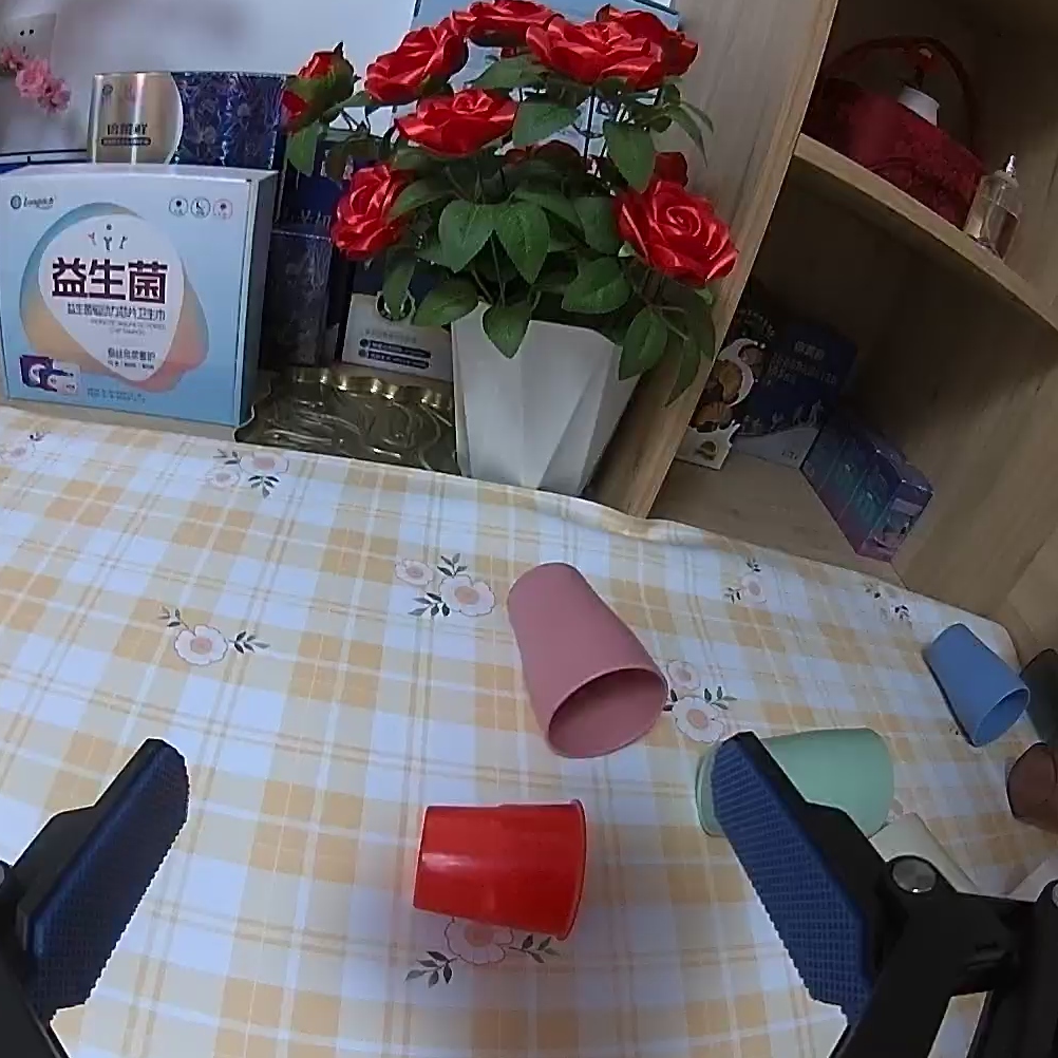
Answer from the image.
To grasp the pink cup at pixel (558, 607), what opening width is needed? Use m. around 0.064 m
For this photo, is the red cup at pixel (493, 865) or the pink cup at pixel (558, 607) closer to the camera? the red cup
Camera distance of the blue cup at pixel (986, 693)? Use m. around 0.404 m
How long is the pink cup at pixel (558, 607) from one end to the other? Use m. around 0.120 m
